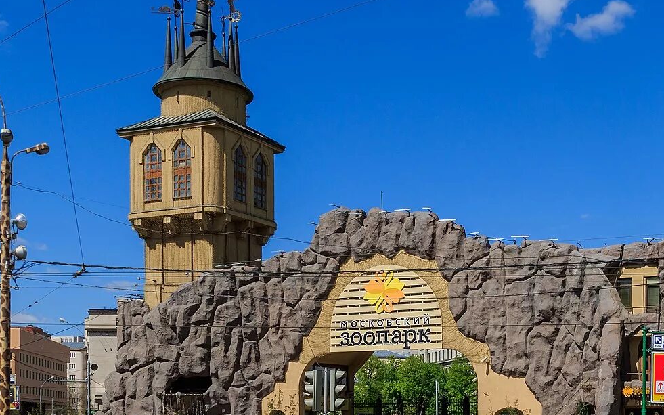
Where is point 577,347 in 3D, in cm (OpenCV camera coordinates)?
(1089, 626, 4866)

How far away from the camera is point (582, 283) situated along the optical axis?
49273mm

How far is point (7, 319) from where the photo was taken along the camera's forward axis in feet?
106

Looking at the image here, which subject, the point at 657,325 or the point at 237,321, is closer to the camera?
the point at 657,325

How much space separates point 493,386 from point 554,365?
3084 mm

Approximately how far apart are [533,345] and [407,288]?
6892mm

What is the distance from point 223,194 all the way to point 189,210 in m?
1.88

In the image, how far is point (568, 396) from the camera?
48.3 m

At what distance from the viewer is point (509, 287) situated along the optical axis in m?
50.8

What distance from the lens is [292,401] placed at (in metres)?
54.7

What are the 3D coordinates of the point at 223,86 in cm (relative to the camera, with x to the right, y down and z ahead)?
(-573, -643, 6048)

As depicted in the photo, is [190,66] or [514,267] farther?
[190,66]

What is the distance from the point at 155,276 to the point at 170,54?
40.9ft

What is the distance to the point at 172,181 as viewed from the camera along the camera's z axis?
194ft

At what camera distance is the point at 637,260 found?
48.9 meters

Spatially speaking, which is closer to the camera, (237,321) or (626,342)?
(626,342)

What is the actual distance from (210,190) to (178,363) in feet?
29.3

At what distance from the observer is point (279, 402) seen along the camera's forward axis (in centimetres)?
5509

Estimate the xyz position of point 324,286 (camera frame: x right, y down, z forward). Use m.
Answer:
(-0.35, 3.90, 55.00)

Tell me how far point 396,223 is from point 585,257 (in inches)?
368

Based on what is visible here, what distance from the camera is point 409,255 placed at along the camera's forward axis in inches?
2102
